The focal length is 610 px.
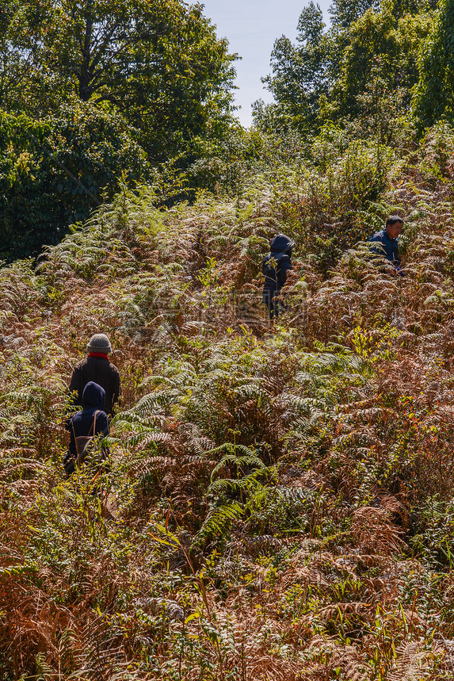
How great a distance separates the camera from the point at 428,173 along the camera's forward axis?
1151cm

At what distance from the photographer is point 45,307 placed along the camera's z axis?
11177 millimetres

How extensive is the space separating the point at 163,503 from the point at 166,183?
14276mm

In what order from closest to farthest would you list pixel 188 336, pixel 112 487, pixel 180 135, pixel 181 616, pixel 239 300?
pixel 181 616 → pixel 112 487 → pixel 188 336 → pixel 239 300 → pixel 180 135

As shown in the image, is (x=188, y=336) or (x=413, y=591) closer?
(x=413, y=591)

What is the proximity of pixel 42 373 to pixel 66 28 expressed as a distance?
1740cm

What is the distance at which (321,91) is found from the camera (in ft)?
126

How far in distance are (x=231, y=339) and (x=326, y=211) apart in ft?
17.7

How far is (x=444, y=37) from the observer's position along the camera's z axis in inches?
614

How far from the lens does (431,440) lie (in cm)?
545

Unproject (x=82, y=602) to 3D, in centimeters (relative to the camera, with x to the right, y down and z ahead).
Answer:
(-89, 160, 377)

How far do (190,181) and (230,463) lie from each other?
16463mm

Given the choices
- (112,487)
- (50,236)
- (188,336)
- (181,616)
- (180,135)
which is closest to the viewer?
(181,616)

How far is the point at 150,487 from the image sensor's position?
5494mm

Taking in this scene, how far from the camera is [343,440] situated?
18.0 feet

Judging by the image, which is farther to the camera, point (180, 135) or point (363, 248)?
point (180, 135)

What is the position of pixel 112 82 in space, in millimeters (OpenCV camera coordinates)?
(-4134, -9333, 21669)

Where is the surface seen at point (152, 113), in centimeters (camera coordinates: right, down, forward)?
(-279, -849, 2247)

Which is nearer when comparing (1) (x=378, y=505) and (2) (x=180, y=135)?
(1) (x=378, y=505)

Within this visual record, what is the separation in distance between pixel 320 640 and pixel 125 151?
16.3 m

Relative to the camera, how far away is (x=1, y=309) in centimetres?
1071

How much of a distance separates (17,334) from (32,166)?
8668 millimetres

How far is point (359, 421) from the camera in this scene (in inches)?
226
